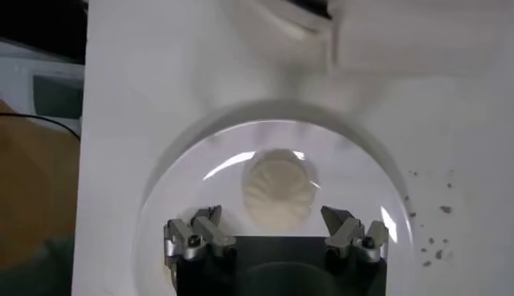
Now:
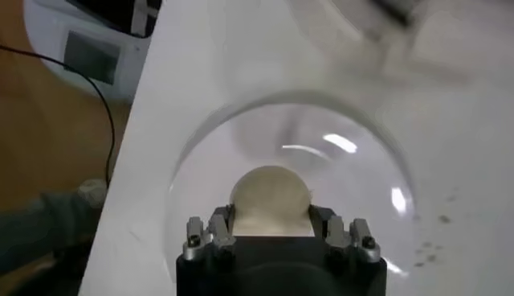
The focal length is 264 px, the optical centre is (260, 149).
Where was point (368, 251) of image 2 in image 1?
on the gripper
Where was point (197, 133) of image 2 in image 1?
[156, 171]
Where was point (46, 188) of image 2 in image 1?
[51, 233]
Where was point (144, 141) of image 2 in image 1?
[103, 190]
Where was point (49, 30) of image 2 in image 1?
[13, 77]
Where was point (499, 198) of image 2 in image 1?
[503, 175]
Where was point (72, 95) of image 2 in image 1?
[56, 136]
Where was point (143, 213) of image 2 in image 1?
[117, 267]
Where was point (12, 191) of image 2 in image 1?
[18, 243]
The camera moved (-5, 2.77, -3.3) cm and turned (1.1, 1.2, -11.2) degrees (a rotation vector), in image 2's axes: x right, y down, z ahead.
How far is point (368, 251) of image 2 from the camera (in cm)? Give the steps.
Same point in image 1: it moves with the camera, so can't triangulate
Depth ~ 14.7 cm
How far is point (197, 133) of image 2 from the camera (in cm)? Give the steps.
Same point in image 1: (156, 171)
Lens distortion: small
With the camera's turn undone = (156, 171) rotated by (-1.1, -1.2, 11.2) degrees = (147, 155)
Disparity in x = 147 - 197 = -50 px
Pixels from centre = 147 - 260 = -113 px
Depth = (focal length * move right - pixels from centre * move ahead) / disparity = (264 * (-5) - (-113) * (-3.3)) / (-50) = (-1320 - 372.9) / (-50) = -1692.9 / (-50) = 33.9 cm
